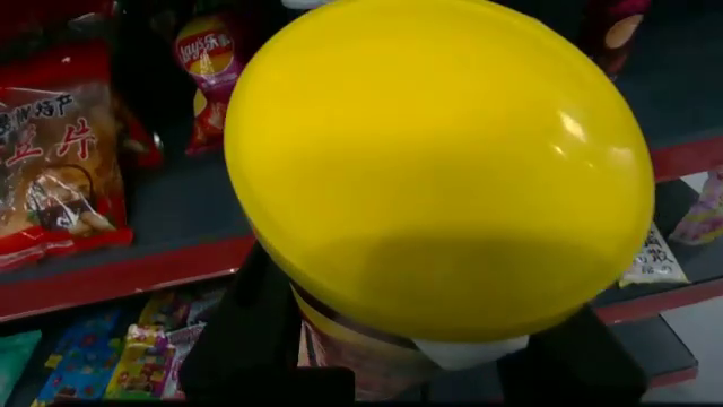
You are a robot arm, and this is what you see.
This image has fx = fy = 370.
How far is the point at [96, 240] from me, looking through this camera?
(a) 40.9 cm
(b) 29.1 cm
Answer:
a
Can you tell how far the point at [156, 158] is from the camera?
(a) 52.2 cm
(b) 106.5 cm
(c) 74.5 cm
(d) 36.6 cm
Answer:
a
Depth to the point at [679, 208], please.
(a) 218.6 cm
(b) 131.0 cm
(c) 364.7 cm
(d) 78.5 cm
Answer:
d
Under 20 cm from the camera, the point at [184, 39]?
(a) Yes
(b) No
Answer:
b
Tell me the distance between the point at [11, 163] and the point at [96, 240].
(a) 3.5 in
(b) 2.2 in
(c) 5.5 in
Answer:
c
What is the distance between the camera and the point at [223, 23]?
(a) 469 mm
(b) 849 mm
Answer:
a
